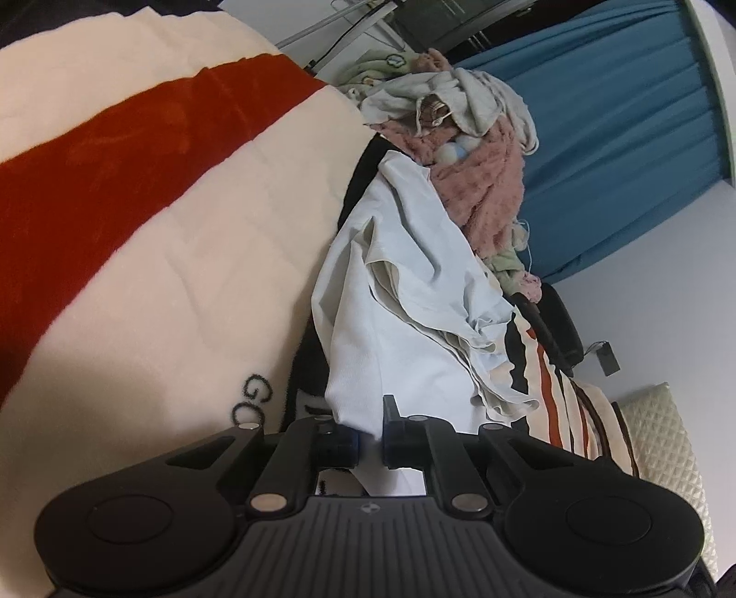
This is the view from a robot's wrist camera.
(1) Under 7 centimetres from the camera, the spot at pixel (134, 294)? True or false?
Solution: false
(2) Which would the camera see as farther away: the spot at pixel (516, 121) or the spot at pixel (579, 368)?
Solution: the spot at pixel (579, 368)
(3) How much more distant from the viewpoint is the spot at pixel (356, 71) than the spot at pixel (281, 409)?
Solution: 90.3 centimetres
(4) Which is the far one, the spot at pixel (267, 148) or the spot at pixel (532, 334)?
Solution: the spot at pixel (532, 334)
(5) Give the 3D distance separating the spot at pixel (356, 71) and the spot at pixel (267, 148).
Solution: 116.2 centimetres
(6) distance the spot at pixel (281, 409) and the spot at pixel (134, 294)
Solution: 9.3 centimetres
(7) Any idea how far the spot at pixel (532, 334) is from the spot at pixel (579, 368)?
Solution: 102.7 centimetres
